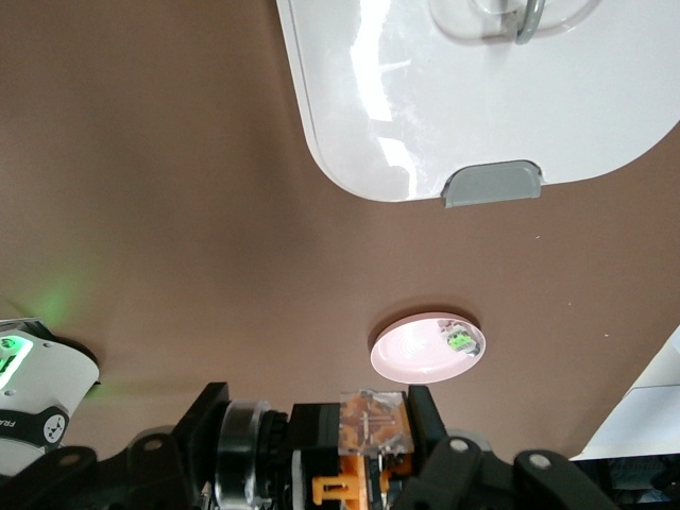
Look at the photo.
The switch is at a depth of 13 cm.
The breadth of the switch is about 2 cm.
